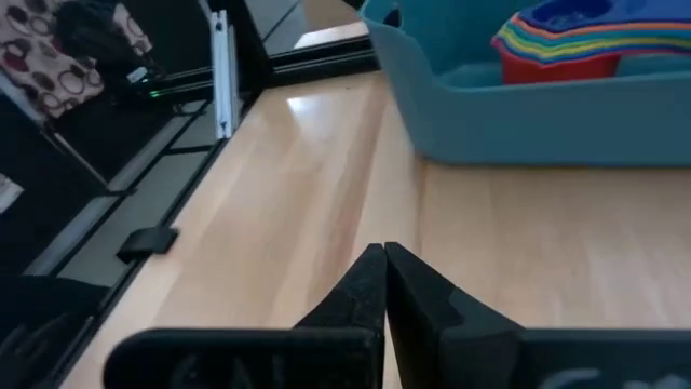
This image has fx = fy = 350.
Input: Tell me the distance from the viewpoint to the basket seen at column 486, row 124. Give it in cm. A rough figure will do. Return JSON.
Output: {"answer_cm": 22}
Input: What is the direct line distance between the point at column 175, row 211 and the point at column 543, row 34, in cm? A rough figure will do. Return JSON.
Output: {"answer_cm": 34}
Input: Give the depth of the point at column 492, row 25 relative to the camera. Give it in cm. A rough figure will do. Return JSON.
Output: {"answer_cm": 32}
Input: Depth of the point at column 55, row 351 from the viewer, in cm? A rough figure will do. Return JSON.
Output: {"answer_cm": 24}
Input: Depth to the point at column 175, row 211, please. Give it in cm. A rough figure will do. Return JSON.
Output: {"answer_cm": 34}
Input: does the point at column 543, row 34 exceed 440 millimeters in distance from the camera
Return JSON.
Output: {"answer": false}
